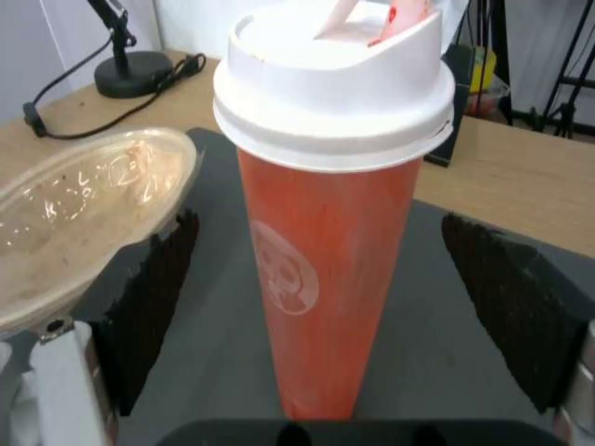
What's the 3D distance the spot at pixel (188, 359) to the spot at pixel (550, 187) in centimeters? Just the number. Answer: 47.0
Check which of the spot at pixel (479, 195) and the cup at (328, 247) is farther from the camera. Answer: spot at pixel (479, 195)
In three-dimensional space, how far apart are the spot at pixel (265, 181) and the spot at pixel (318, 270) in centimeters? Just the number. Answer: 3.0
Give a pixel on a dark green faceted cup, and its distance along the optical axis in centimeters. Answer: Not in this picture
